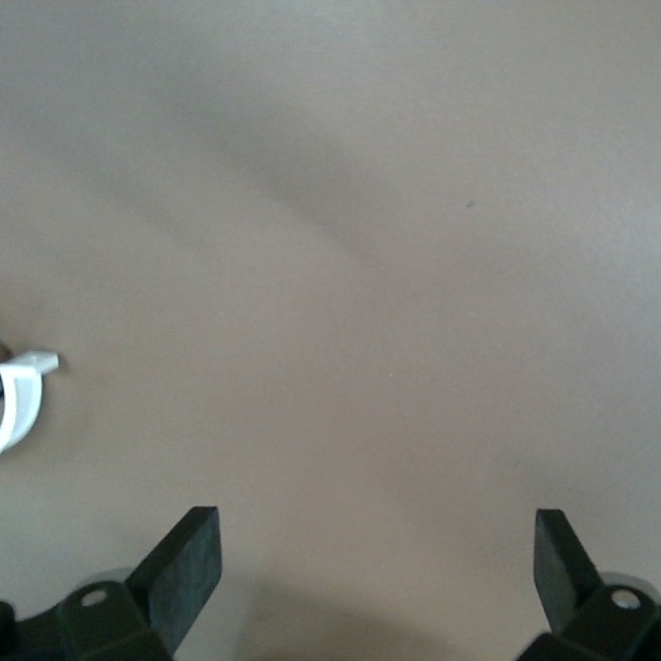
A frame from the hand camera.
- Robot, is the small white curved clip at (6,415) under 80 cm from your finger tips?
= Yes.
